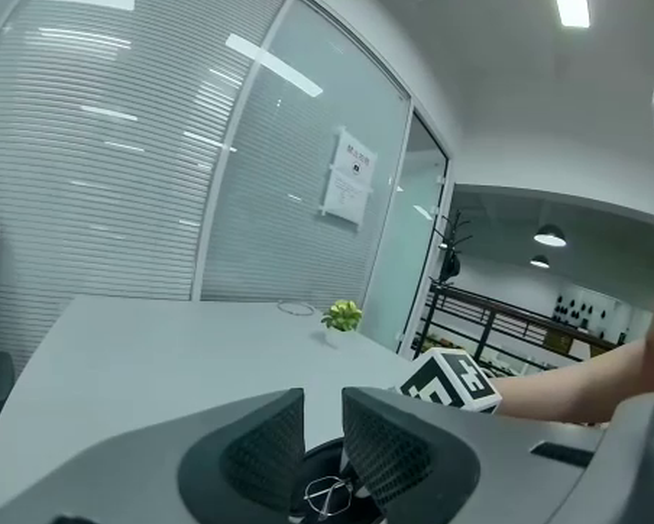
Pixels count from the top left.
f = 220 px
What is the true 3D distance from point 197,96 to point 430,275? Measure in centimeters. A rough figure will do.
225
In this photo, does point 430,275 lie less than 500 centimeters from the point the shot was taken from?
yes
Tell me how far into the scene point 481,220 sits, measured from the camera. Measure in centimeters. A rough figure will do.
342
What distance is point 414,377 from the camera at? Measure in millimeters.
181
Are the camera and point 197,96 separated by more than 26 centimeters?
yes
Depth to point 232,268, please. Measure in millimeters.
867
